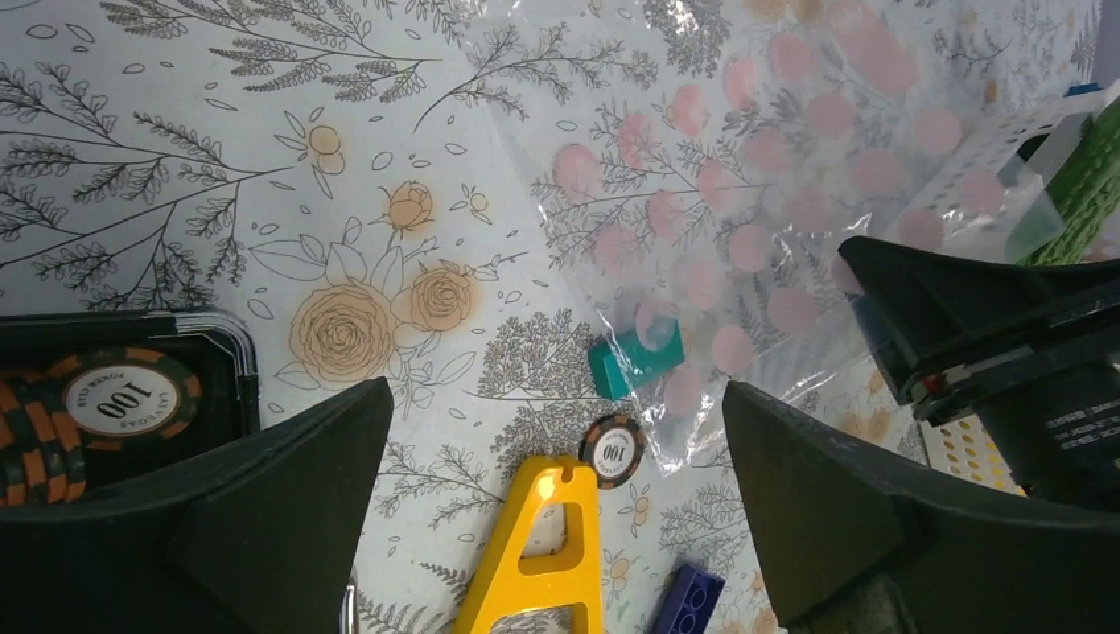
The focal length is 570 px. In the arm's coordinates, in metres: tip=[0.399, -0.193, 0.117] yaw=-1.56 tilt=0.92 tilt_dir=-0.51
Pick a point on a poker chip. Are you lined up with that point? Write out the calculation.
Poker chip: pixel (613, 449)
Going straight down, the gripper lands at: (421, 344)
Gap right in the image ≈ 0.101 m
Gap up in the image ≈ -0.063 m
Image right, in the arm's axes = (cos(yaw), sin(yaw)) = (cos(-1.56), sin(-1.56)) = (0.011, -1.000)
Image up, in the arm's axes = (-sin(yaw), cos(yaw)) = (1.000, 0.011)
Move = gap right × image right + gap up × image up = 0.101 × (0.011, -1.000) + (-0.063) × (1.000, 0.011) = (-0.062, -0.102) m
New position = tip + move = (0.399, -0.193) + (-0.062, -0.102) = (0.337, -0.295) m
Distance to move = √((-0.062)² + (-0.102)²) = 0.119 m
Lined up (within 0.02 m)? 0.119 ≥ 0.02, so no
